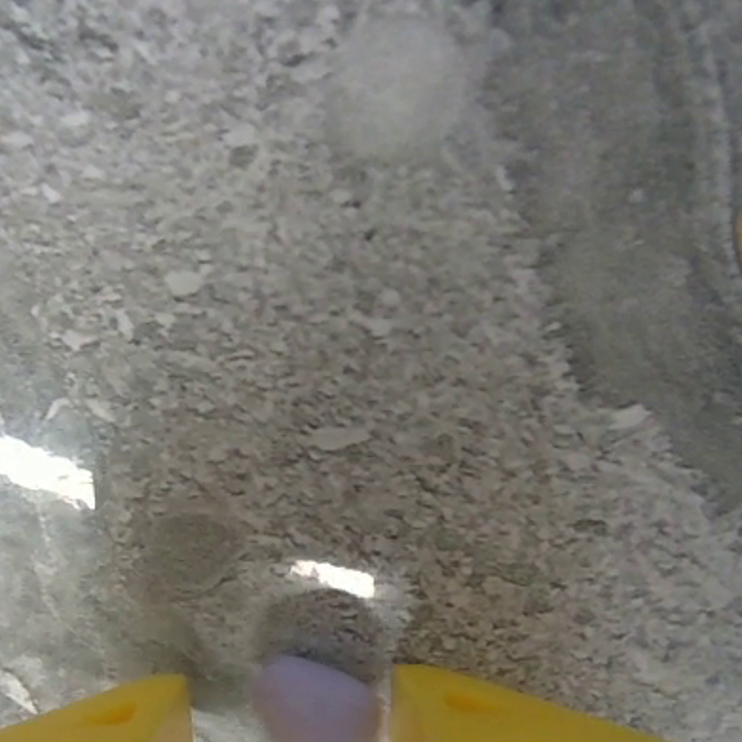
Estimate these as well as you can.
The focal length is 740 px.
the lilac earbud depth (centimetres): 9.1
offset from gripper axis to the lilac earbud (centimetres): 0.4 to the right, 0.0 down
